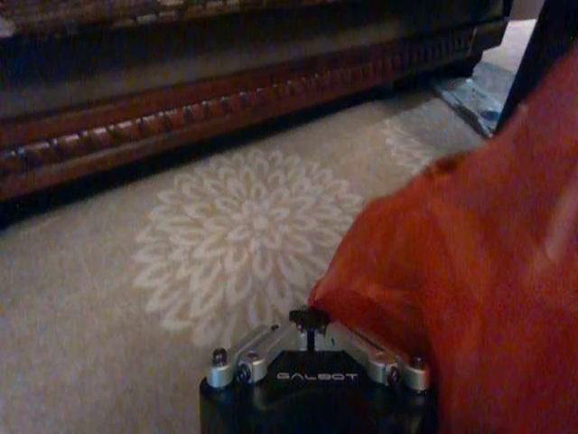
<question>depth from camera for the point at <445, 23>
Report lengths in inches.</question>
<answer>~37.4 inches.</answer>
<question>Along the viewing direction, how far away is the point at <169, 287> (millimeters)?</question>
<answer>~462 millimeters.</answer>
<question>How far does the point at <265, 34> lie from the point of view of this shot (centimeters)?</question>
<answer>~59.8 centimeters.</answer>
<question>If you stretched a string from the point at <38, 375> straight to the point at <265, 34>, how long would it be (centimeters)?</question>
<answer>~55.3 centimeters.</answer>
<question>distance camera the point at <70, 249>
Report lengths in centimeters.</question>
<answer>~50.0 centimeters.</answer>
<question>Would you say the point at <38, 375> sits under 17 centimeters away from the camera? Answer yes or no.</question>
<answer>No.</answer>
